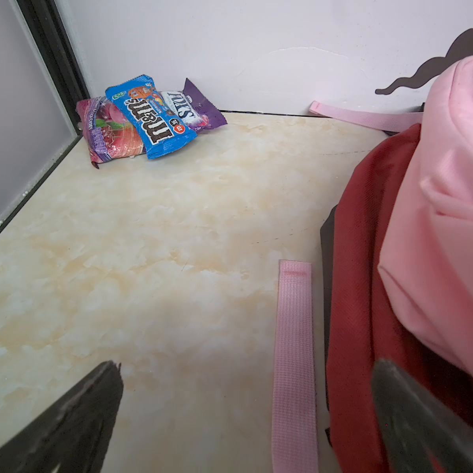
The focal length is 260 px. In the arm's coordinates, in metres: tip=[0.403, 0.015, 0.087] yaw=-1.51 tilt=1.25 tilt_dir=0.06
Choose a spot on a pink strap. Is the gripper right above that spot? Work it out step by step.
Pink strap: at (293, 398)
Where the gripper would land: (239, 428)
Error right in the picture ≈ 0.032 m
Error up in the picture ≈ 0.014 m
Picture right, in the arm's axes = (cos(yaw), sin(yaw)) = (cos(-1.51), sin(-1.51)) = (0.061, -0.998)
Picture up, in the arm's axes = (-sin(yaw), cos(yaw)) = (0.998, 0.061)
Move = error right × picture right + error up × picture up = 0.032 × (0.061, -0.998) + 0.014 × (0.998, 0.061) = (0.016, -0.031) m
New position = tip + move = (0.403, 0.015) + (0.016, -0.031) = (0.419, -0.016) m
Distance to move = √(0.016² + (-0.031)²) = 0.035 m
Lined up (within 0.02 m)? 0.035 ≥ 0.02, so no
